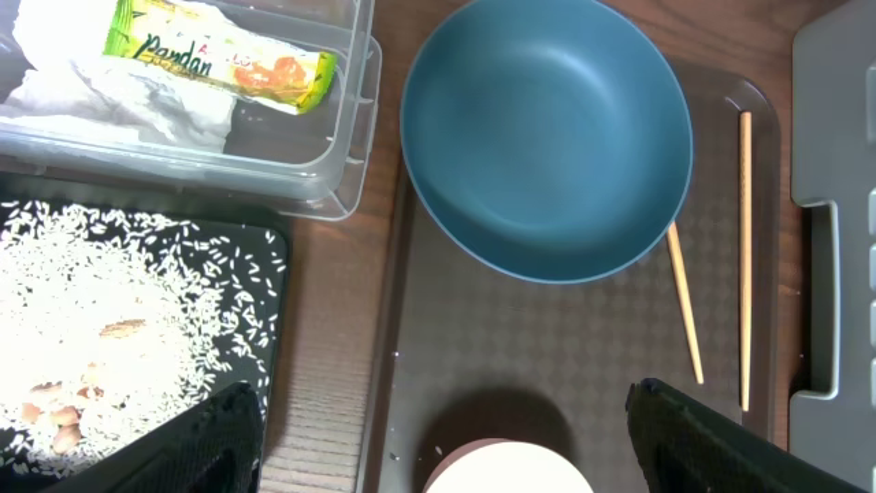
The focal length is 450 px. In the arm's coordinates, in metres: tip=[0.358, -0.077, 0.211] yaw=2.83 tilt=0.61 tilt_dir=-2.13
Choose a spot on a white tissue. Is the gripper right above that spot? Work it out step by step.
White tissue: at (92, 96)
Where the gripper would land: (383, 337)
Gap right in the picture ≈ -0.183 m
Gap up in the picture ≈ 0.145 m
Picture right, in the arm's axes = (cos(yaw), sin(yaw)) = (cos(2.83), sin(2.83)) = (-0.952, 0.307)
Picture up, in the arm's axes = (-sin(yaw), cos(yaw)) = (-0.307, -0.952)
Move = gap right × picture right + gap up × picture up = -0.183 × (-0.952, 0.307) + 0.145 × (-0.307, -0.952) = (0.130, -0.194) m
New position = tip + move = (0.358, -0.077) + (0.130, -0.194) = (0.488, -0.271) m
Distance to move = √(0.130² + (-0.194)²) = 0.234 m
Lined up (within 0.02 m)? 0.234 ≥ 0.02, so no
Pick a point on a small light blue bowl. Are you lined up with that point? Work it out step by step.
Small light blue bowl: at (549, 136)
Where the gripper would land: (383, 337)
Gap right in the picture ≈ 0.121 m
Gap up in the picture ≈ 0.152 m
Picture right, in the arm's axes = (cos(yaw), sin(yaw)) = (cos(2.83), sin(2.83)) = (-0.952, 0.307)
Picture up, in the arm's axes = (-sin(yaw), cos(yaw)) = (-0.307, -0.952)
Move = gap right × picture right + gap up × picture up = 0.121 × (-0.952, 0.307) + 0.152 × (-0.307, -0.952) = (-0.162, -0.108) m
New position = tip + move = (0.358, -0.077) + (-0.162, -0.108) = (0.196, -0.185) m
Distance to move = √((-0.162)² + (-0.108)²) = 0.195 m
Lined up (within 0.02 m)? 0.195 ≥ 0.02, so no
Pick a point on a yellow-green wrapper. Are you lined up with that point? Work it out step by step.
Yellow-green wrapper: at (169, 33)
Where the gripper would land: (383, 337)
Gap right in the picture ≈ -0.146 m
Gap up in the picture ≈ 0.193 m
Picture right, in the arm's axes = (cos(yaw), sin(yaw)) = (cos(2.83), sin(2.83)) = (-0.952, 0.307)
Picture up, in the arm's axes = (-sin(yaw), cos(yaw)) = (-0.307, -0.952)
Move = gap right × picture right + gap up × picture up = -0.146 × (-0.952, 0.307) + 0.193 × (-0.307, -0.952) = (0.080, -0.229) m
New position = tip + move = (0.358, -0.077) + (0.080, -0.229) = (0.438, -0.306) m
Distance to move = √(0.080² + (-0.229)²) = 0.243 m
Lined up (within 0.02 m)? 0.243 ≥ 0.02, so no
